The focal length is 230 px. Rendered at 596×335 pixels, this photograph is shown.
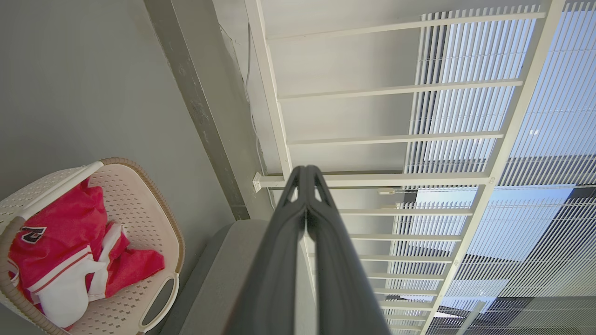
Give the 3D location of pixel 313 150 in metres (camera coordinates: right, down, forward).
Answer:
(0.081, -0.053, 1.155)

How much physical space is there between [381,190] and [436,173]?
0.793ft

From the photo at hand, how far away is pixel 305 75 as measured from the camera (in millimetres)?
977

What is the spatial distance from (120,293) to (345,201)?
1023 mm

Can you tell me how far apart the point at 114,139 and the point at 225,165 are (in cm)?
37.9

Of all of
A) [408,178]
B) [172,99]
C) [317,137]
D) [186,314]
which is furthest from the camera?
[317,137]

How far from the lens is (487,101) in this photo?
0.768 metres

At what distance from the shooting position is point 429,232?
3.806 feet

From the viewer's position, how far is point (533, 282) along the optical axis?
136.6 cm

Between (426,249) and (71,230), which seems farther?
(426,249)

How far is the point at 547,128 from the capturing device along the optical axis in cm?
89.1

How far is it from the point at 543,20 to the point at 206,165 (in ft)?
3.709

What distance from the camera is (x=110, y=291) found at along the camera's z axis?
387mm

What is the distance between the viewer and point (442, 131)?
84.4 cm

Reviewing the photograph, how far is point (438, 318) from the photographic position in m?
1.723

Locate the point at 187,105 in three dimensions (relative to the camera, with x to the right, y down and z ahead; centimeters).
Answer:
(-33.6, -16.9, 69.6)

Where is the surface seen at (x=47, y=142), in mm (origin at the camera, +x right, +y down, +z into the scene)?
(-413, -30, 353)

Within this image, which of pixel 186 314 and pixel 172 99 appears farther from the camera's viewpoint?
pixel 172 99

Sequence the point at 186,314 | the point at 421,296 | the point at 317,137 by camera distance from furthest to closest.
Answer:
the point at 421,296 > the point at 317,137 > the point at 186,314

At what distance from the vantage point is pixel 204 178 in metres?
0.777

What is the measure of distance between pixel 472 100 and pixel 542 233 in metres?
1.004

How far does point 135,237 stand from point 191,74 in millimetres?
447

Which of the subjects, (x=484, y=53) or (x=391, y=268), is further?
(x=391, y=268)
